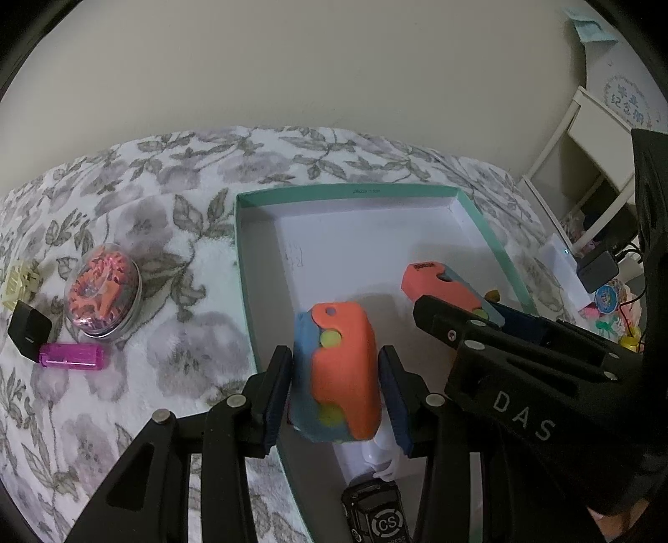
Prompt: How distant is the spot at pixel (183,358) from the floral blanket near (125,200) in inches? Answer in JSON.
Response: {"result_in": 7.5}

Prompt: What's the length of the vector from the spot at pixel (132,309) to the orange-and-blue toy near (340,376) in inches? Answer in JSON.
Response: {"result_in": 5.8}

Prompt: How far away does the floral blanket near (125,200) sit from the point where this was shot in inches? Answer in JSON.
Response: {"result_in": 7.6}

Prompt: Could you estimate how far the spot at pixel (132,309) is from the camera in inches? Answer in JSON.
Response: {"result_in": 5.5}

Prompt: Does the orange-and-blue toy near (340,376) fall at a range of less than 3in from the camera? Answer in JSON.
Response: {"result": false}

